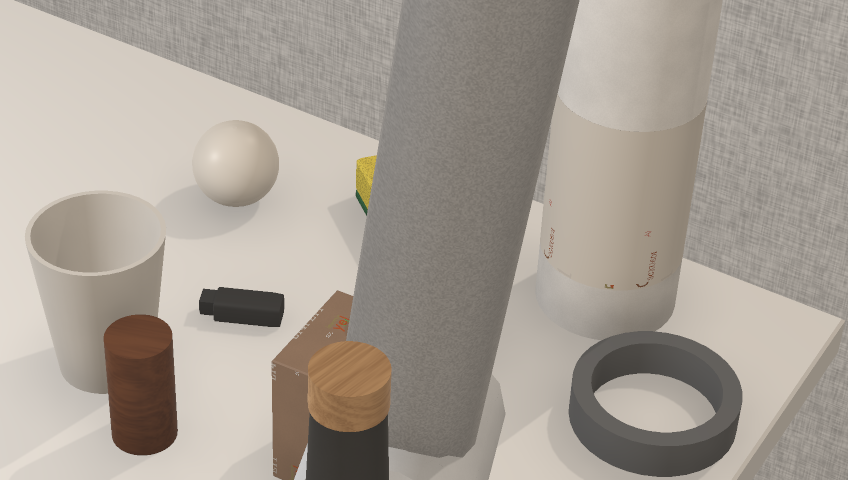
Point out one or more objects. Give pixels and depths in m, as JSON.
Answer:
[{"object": "ball", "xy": [235, 163], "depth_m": 1.213}, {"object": "cylinder", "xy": [141, 384], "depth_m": 1.033}]

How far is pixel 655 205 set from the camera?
1.100m

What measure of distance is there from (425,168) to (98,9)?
1151 millimetres

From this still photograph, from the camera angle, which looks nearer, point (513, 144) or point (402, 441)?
point (513, 144)

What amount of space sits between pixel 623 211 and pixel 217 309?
0.253 m

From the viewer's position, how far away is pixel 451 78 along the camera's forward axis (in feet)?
2.477

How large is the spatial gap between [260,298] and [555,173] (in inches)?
7.70

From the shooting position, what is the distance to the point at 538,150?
0.798 metres

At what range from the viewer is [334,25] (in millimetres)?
1715

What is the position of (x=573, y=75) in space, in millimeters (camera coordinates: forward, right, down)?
(1065, 84, -92)

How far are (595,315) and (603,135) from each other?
130mm

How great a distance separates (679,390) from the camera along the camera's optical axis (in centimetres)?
112.6

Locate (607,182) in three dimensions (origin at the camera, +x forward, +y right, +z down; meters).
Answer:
(1.088, 0.105, -0.033)

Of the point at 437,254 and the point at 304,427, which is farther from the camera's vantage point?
the point at 304,427

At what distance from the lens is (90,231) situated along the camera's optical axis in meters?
1.106

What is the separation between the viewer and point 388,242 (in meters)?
0.820

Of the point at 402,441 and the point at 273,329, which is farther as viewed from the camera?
the point at 273,329

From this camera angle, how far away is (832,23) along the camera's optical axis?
144.1 cm
